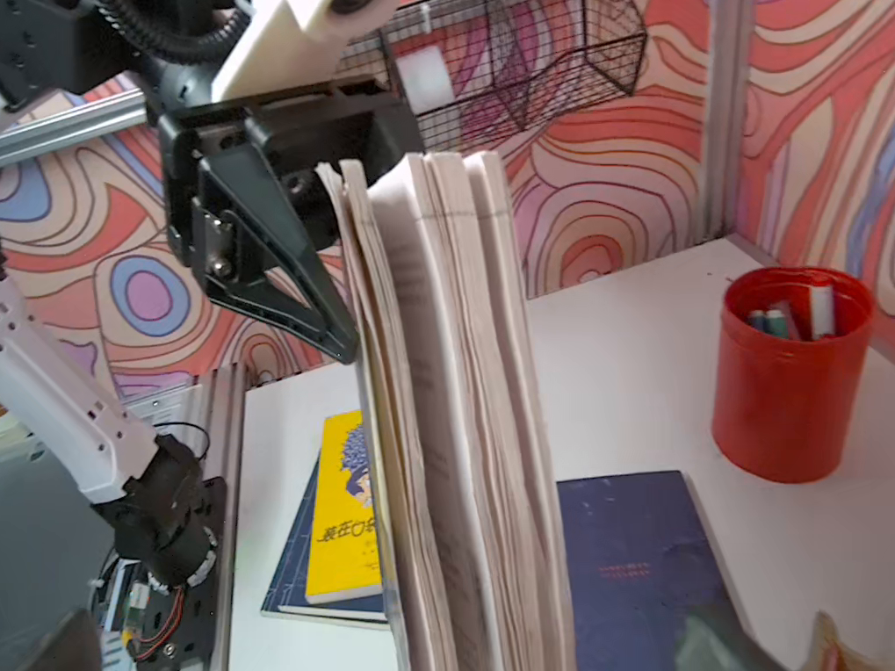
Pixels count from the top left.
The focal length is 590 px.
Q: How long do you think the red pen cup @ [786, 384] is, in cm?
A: 18.2 centimetres or so.
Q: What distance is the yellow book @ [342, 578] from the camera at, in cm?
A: I'd say 53.4 centimetres.
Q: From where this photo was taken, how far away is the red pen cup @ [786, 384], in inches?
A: 19.2 inches, roughly.
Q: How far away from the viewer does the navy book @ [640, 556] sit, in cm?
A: I'd estimate 51.0 centimetres.
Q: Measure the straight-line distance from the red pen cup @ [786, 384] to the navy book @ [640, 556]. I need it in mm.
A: 182 millimetres or so.
